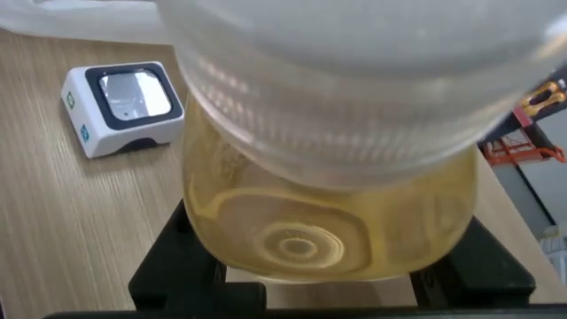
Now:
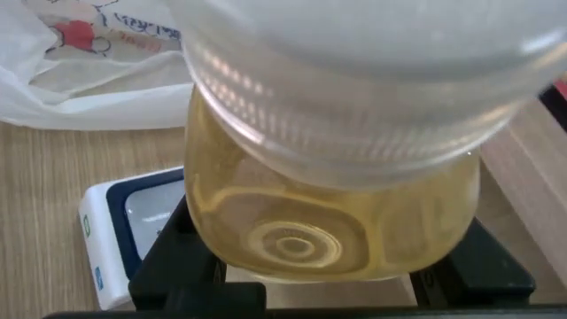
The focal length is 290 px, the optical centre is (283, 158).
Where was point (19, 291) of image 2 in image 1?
[28, 147]
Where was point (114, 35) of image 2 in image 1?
out of view
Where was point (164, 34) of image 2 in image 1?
out of view
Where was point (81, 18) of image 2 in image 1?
out of view
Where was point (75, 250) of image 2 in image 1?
[64, 128]
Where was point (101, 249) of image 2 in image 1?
[87, 113]
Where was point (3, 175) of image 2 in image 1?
out of view
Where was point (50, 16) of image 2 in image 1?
out of view
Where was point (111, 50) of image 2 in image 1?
out of view
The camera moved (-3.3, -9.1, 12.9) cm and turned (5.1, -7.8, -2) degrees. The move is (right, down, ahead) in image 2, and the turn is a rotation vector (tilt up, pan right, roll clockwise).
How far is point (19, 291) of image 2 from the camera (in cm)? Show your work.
Same point in image 1: (28, 147)
Lens distortion: small
With the camera's turn undone = (28, 147) rotated by (-5.1, 7.8, 2) degrees = (91, 165)
Parallax in y = 165 - 291 = -126 px
Pixels from centre = 165 - 158 = 7 px
Depth = (focal length * move down - pixels from centre * move ahead) / parallax = (290 * (-9.1) - 7 * 12.9) / (-126) = (-2639 - 90.3) / (-126) = -2729.3 / (-126) = 21.7 cm
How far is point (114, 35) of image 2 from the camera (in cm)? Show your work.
Same point in image 1: out of view, so can't triangulate
Depth by eye: about 36.3 cm
